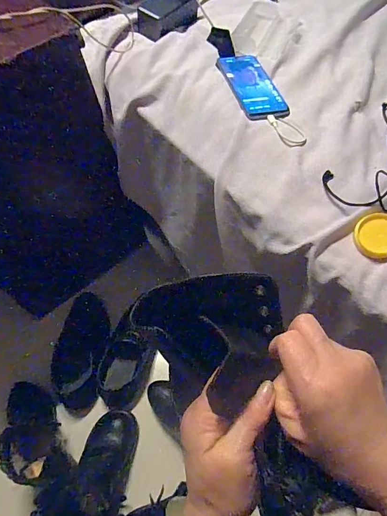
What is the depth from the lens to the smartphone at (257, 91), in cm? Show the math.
Opposite edges: (218, 59), (288, 115)
True size across the line of sight ~ 14.8 cm
Apparent size = sqrt((288 - 218)**2 + (115 - 59)**2) = 90 px
Focal length ~ 350 px
Depth = focal length * true size / apparent size = 350 * 14.8 / 90 = 57.6 cm
